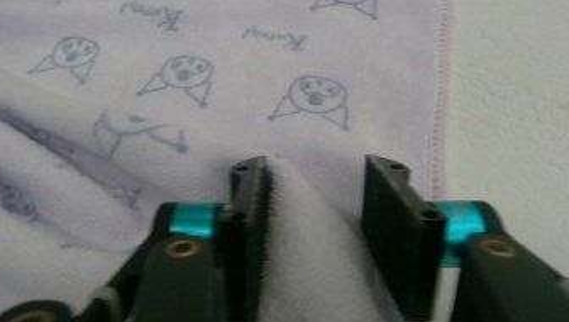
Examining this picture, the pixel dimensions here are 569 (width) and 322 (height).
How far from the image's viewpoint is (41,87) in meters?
0.133

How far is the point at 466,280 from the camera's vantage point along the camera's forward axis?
2.61 inches

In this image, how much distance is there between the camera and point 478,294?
0.201 ft

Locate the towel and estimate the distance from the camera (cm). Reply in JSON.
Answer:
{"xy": [173, 65], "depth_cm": 13.9}

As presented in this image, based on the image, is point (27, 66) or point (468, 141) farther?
point (27, 66)

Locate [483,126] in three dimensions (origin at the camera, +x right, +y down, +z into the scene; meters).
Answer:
(0.068, -0.012, 0.127)

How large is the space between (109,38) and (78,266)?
0.105 meters

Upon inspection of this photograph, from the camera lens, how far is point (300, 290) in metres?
0.082

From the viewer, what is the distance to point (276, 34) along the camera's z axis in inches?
5.80

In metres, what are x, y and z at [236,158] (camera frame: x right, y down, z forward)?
(-0.013, -0.001, 0.101)

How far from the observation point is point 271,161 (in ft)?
0.330

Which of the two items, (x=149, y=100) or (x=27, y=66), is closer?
(x=149, y=100)

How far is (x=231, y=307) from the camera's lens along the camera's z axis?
0.074 meters

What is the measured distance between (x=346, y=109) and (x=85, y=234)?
3.25 inches

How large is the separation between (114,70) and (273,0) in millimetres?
73

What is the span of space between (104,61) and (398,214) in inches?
4.98

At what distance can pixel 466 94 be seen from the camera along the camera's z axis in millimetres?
135

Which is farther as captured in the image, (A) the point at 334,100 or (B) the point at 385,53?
(B) the point at 385,53
